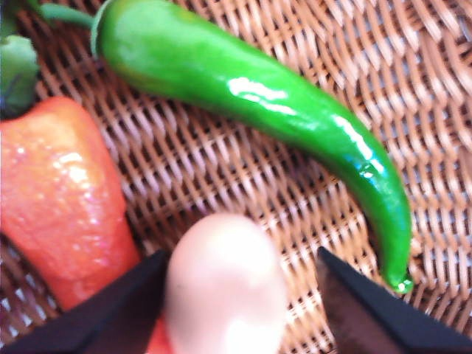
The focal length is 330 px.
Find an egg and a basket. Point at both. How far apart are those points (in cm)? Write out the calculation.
Egg: pixel (225, 304), depth ≈ 10.4 cm
Basket: pixel (394, 58), depth ≈ 12.5 cm
Difference in the image plane ≈ 10.3 cm
Depth difference = 12.5 - 10.4 = 2.1 cm
Distance = sqrt(difference in the image plane^2 + depth difference^2) = sqrt(10.3^2 + 2.1^2) = 10.5 cm
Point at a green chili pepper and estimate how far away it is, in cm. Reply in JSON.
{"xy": [171, 53], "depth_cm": 10.4}
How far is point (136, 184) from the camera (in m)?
0.135
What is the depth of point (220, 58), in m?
0.106
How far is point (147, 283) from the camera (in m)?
0.099
